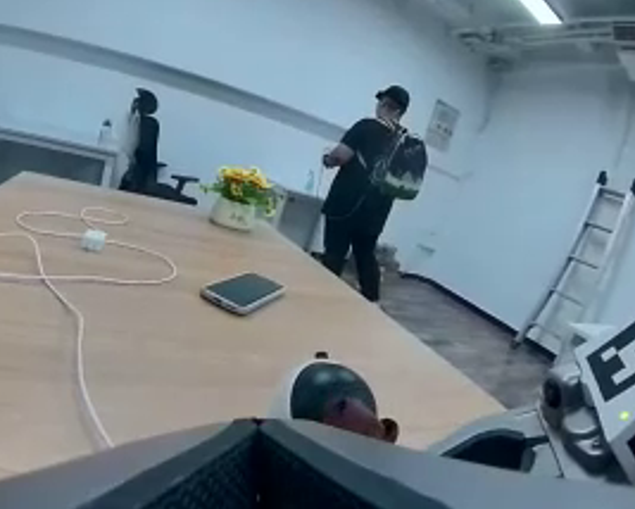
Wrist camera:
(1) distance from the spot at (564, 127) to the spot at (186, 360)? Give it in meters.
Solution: Roughly 4.546 meters.
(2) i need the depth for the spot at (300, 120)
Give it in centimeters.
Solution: Roughly 338.3 centimeters.
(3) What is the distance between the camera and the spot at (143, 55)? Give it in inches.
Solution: Roughly 97.6 inches.
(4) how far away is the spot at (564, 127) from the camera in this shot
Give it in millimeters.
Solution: Roughly 3545 millimeters.
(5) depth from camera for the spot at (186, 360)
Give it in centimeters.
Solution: Roughly 34.9 centimeters.
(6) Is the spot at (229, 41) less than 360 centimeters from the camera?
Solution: Yes.
